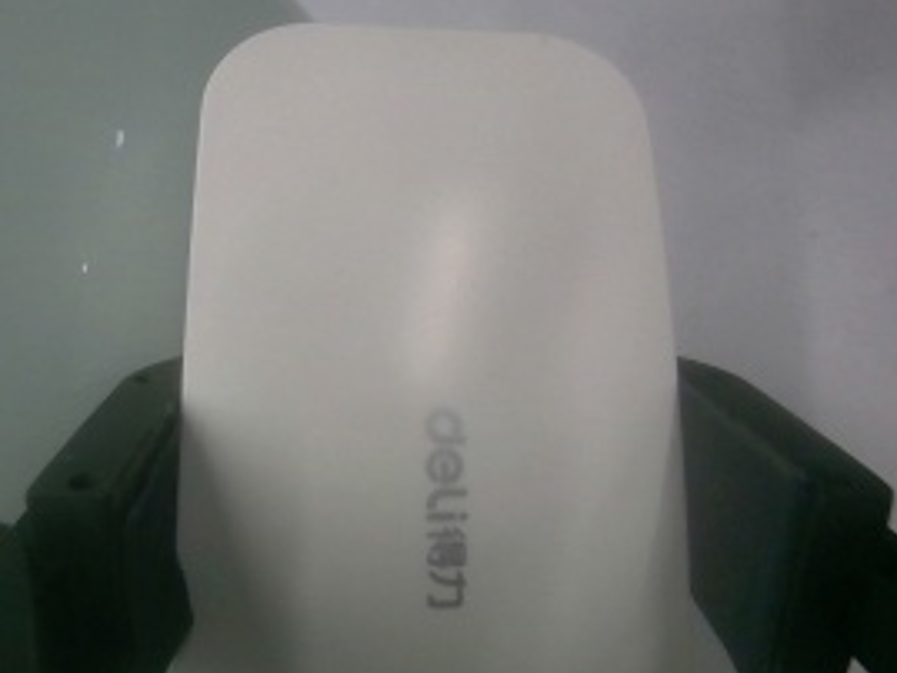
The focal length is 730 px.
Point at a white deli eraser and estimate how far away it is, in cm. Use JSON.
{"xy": [428, 534], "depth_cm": 7.5}
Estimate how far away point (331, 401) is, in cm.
7.9
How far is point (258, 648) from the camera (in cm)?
7.4
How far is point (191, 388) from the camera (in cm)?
8.0
